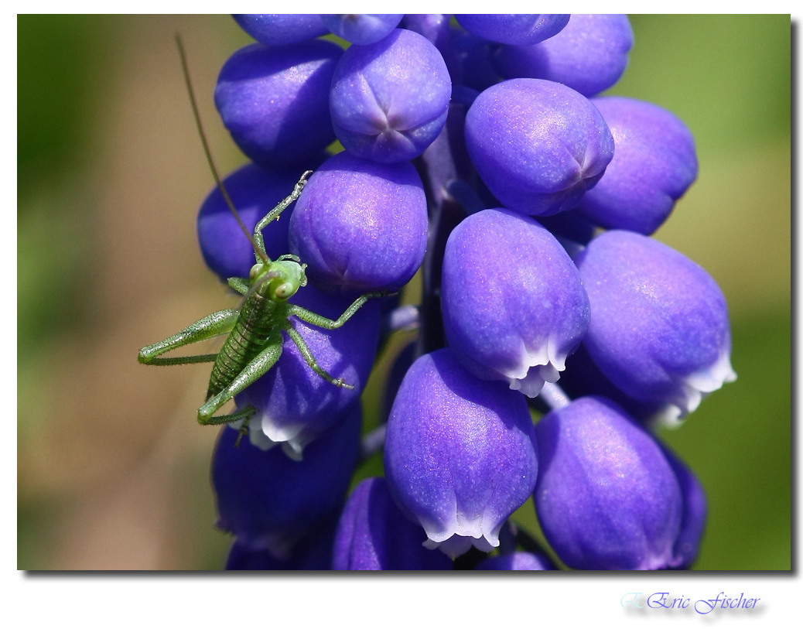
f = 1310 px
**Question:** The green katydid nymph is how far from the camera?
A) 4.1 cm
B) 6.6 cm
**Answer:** A

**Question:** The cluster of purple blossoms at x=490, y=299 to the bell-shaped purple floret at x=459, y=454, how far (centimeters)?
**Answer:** 0.4 cm

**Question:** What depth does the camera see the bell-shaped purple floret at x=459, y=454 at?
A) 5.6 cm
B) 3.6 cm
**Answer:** B

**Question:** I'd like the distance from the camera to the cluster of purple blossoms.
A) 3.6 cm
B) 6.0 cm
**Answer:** A

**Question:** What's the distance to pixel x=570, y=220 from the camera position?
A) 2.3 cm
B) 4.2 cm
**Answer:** B

